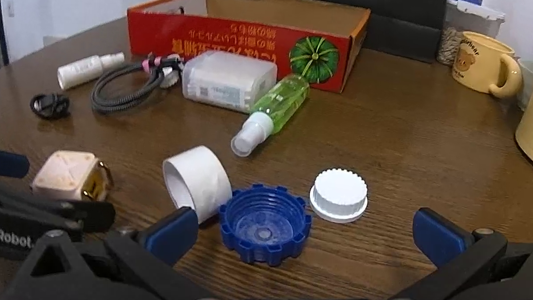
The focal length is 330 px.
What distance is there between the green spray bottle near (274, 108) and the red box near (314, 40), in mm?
117 mm.
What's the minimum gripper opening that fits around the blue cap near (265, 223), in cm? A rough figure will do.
5 cm.
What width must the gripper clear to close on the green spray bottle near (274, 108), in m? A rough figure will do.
0.03 m.
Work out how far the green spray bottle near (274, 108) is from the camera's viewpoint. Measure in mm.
295 mm.
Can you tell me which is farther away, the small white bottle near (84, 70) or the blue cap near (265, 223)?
The small white bottle.
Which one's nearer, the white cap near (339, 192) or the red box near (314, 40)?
The white cap.
